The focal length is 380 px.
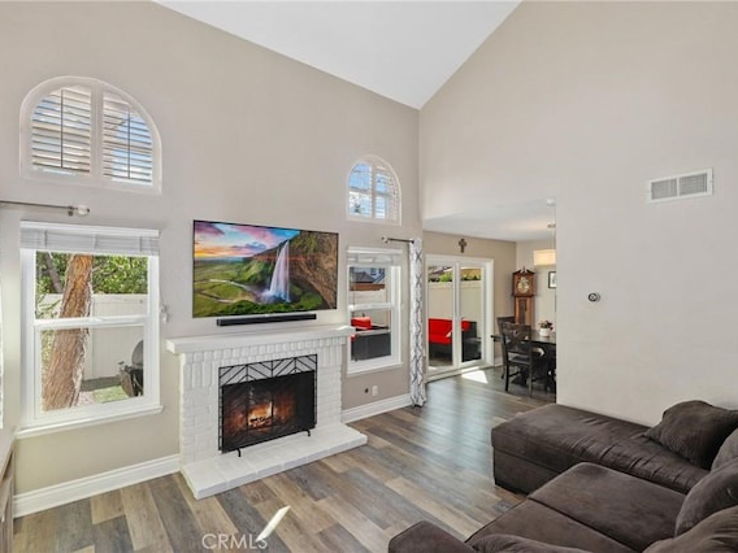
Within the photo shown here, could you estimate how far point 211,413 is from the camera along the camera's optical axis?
3.46 metres

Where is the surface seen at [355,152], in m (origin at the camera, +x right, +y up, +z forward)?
(-0.17, 1.52, 4.65)

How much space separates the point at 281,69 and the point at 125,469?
13.3ft

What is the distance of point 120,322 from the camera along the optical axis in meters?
3.22

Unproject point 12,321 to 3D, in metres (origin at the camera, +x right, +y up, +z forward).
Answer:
(-2.59, -0.33, 2.77)

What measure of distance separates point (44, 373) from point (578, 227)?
4749 millimetres

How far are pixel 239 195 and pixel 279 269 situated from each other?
0.83m

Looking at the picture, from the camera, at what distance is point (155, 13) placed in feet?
10.8

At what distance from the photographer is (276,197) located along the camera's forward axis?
3.99 m

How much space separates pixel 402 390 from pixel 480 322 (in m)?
2.65

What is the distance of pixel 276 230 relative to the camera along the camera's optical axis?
155 inches

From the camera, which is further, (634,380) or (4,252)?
(634,380)

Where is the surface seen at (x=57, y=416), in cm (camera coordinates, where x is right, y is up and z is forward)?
(-242, -109, 295)

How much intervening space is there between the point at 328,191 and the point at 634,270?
3138 millimetres

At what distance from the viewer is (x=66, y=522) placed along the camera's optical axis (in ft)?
8.75

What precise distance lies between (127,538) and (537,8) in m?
5.83

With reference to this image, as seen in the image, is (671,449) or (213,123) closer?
(671,449)

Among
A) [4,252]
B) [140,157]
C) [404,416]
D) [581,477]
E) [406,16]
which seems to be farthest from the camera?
[404,416]

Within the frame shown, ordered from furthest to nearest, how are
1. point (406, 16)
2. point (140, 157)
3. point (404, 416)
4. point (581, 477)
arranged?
point (404, 416) → point (406, 16) → point (140, 157) → point (581, 477)

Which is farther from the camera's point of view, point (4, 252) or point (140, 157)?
point (140, 157)

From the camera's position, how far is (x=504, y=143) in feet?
13.9

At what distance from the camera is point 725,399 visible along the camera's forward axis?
2.84 metres

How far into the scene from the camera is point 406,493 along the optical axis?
116 inches
